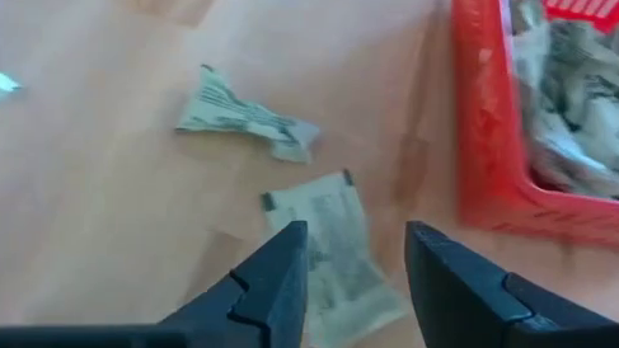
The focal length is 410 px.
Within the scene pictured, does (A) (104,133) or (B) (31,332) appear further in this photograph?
(A) (104,133)

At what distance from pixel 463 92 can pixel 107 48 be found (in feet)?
0.480

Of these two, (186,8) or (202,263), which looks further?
(186,8)

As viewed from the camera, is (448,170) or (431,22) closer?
(448,170)

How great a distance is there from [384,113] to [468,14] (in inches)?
2.11

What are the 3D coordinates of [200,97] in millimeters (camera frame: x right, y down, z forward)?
(-40, -28, 154)

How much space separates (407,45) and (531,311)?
0.507ft

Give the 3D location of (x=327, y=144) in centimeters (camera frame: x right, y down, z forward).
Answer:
(0.7, -1.2, 16.3)

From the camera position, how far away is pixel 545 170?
126mm

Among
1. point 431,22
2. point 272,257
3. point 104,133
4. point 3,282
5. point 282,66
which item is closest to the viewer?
point 272,257

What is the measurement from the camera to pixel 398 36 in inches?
7.62

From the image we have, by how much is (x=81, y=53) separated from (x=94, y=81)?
15 mm

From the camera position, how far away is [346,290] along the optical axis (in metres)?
0.137

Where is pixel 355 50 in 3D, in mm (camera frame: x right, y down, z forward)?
(21, -56, 186)

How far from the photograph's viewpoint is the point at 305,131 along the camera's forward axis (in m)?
0.151

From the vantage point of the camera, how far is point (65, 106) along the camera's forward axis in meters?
0.157

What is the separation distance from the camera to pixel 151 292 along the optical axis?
0.132 meters

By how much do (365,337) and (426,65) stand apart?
121mm

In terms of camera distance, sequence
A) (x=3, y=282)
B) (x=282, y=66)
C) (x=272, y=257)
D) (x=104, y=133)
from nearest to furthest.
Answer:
(x=272, y=257), (x=3, y=282), (x=104, y=133), (x=282, y=66)

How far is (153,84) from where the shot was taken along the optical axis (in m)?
0.166

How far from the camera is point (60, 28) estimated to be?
0.565 feet

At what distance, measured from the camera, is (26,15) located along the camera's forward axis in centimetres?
17.3

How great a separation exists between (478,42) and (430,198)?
61 millimetres
